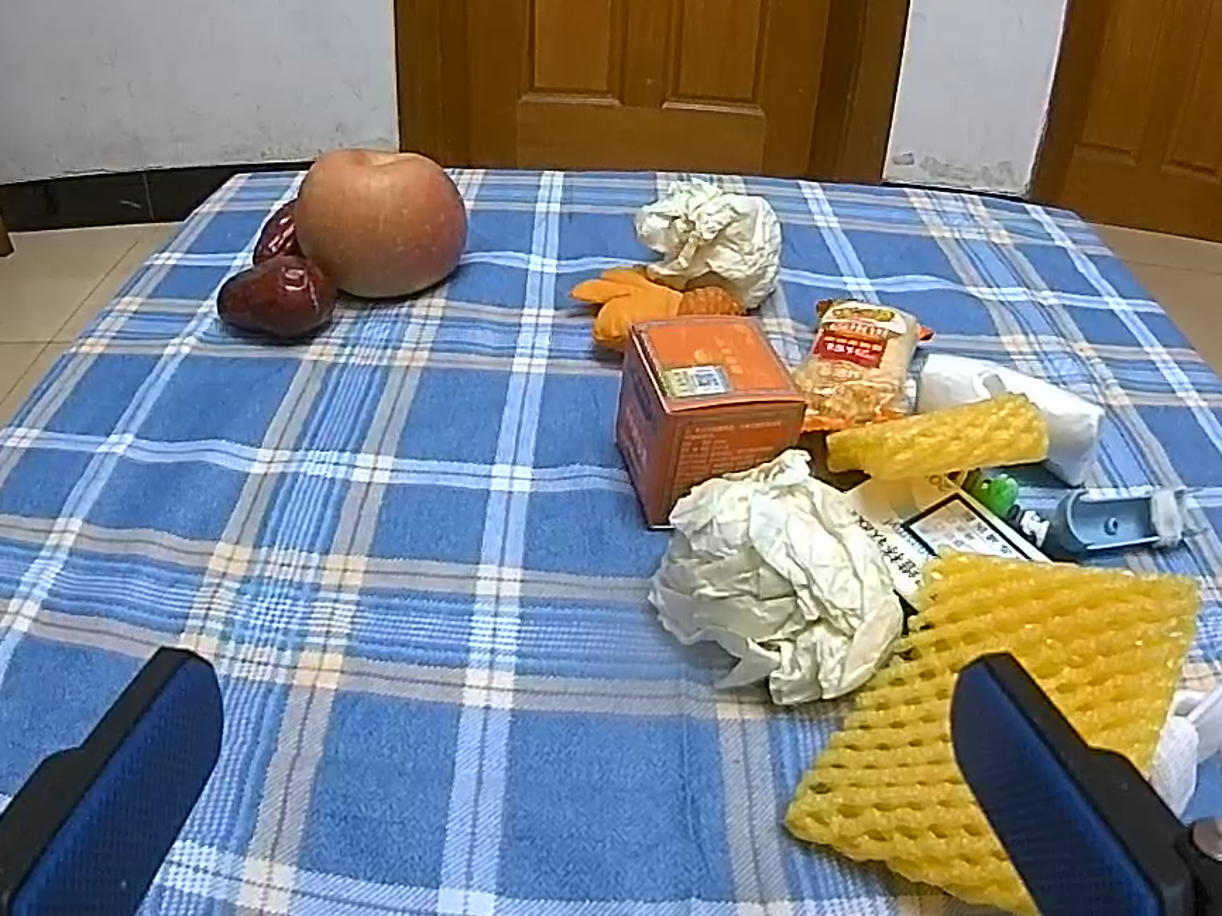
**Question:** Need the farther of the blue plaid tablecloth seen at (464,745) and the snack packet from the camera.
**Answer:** The snack packet lies farther out.

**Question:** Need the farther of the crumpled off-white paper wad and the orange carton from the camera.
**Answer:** The orange carton lies farther out.

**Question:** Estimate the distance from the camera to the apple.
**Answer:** 34.7 centimetres or so.

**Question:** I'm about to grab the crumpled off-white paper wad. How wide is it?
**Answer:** Around 6.6 centimetres, I'd say.

